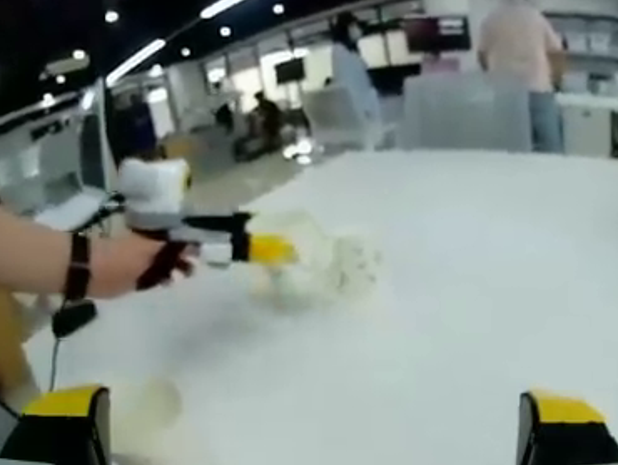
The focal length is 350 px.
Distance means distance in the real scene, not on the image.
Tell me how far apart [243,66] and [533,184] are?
18.419 ft

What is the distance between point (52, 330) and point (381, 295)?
0.547 metres

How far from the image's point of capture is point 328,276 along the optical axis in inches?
17.13

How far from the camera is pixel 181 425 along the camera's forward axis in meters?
0.189

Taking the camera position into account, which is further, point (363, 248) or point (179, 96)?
point (179, 96)

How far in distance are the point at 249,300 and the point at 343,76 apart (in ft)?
8.010

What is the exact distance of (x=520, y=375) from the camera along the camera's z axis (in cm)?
27.2

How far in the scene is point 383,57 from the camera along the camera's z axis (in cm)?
514.7

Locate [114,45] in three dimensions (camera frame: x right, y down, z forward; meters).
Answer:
(-3.030, -2.920, 4.372)

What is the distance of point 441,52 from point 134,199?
3.043 metres

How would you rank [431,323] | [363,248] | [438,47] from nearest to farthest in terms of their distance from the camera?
[431,323] → [363,248] → [438,47]

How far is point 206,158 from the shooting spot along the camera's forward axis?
5071 millimetres

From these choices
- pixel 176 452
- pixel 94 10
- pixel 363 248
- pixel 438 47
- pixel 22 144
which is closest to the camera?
pixel 176 452

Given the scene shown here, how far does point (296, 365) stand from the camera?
360 mm

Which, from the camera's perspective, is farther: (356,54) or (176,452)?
(356,54)

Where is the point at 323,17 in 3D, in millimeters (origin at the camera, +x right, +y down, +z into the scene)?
(237, -3647, 5237)

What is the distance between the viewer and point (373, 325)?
0.398m

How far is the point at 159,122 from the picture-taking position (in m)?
5.173

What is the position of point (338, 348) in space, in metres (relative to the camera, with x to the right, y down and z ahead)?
(0.032, 0.126, 0.371)

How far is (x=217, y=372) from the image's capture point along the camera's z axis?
0.369 metres

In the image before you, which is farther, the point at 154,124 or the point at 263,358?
the point at 154,124

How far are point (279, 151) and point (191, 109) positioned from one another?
1624 millimetres

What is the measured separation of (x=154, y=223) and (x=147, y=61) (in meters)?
5.894
